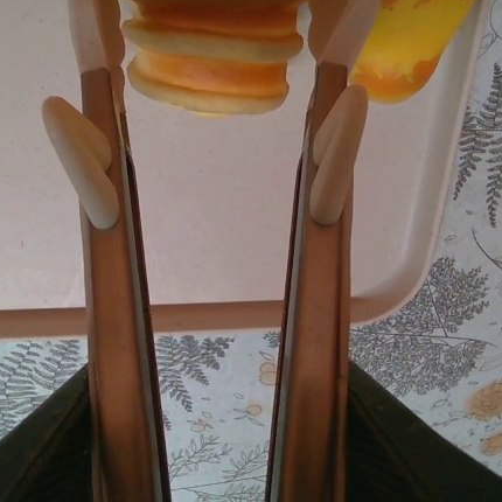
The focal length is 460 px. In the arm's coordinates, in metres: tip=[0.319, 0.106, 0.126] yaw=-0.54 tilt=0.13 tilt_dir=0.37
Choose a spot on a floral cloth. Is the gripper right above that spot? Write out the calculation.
Floral cloth: at (479, 355)
Spot straight below the gripper: (192, 207)
Offset right in the picture: about 0.160 m
Offset up in the picture: about -0.098 m
Picture right, in the arm's axes = (cos(yaw), sin(yaw)) = (cos(-0.54), sin(-0.54)) = (0.858, -0.514)
Picture up, in the arm's axes = (-sin(yaw), cos(yaw)) = (0.514, 0.858)
Move = offset right * picture right + offset up * picture up = 0.160 * (0.858, -0.514) + (-0.098) * (0.514, 0.858) = (0.087, -0.166) m
Goal = tip + move = (0.319, 0.106) + (0.087, -0.166) = (0.406, -0.060) m
Distance to move = sqrt(0.087^2 + (-0.166)^2) = 0.187 m
Lined up (within 0.02 m)? 0.187 >= 0.02, so no
